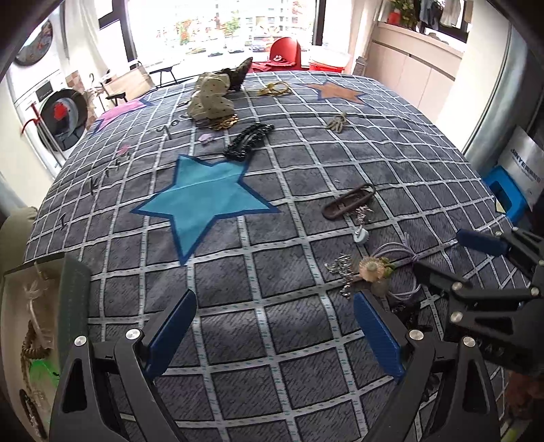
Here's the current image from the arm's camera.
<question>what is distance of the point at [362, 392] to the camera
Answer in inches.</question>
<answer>It's 3.8 inches away.</answer>
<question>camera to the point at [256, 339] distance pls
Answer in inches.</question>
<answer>That's 4.6 inches.</answer>
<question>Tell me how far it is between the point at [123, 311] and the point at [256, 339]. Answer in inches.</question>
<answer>About 4.0 inches.</answer>
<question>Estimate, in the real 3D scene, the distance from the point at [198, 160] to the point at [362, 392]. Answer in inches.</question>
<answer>Looks like 9.8 inches.</answer>
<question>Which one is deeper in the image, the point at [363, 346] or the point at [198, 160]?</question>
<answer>The point at [198, 160], by depth.</answer>
